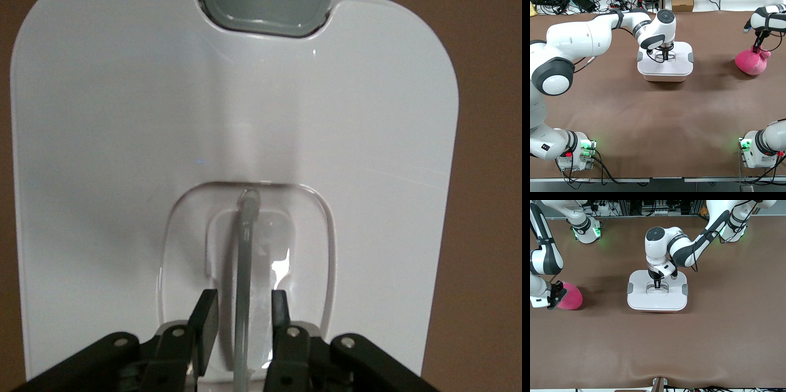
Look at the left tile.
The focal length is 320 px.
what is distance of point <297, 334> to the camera 11.8cm.
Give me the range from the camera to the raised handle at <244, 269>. 20.5cm.
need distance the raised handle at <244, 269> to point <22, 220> 13.8cm.
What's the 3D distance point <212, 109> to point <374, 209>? 12.8cm.
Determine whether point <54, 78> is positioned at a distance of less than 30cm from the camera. Yep.
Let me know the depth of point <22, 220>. 19.0cm.
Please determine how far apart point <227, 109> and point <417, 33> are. 13.4cm.
